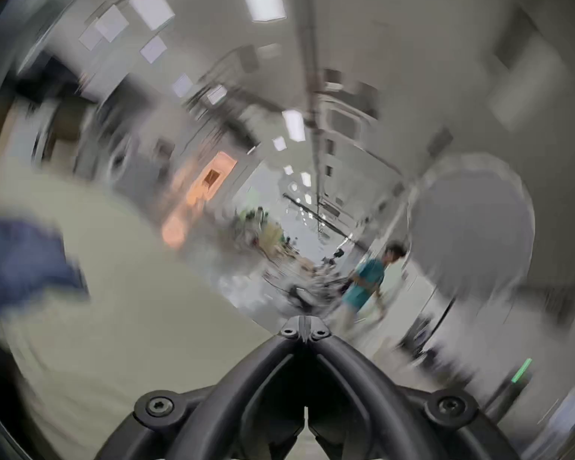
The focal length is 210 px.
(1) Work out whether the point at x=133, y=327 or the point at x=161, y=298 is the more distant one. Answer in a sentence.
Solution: The point at x=161, y=298 is further.
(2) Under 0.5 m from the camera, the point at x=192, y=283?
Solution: No.
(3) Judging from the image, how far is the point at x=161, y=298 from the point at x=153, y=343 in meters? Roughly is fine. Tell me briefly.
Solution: About 0.28 m.
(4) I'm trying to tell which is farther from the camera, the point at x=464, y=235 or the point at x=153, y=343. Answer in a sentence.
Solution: The more distant is the point at x=464, y=235.
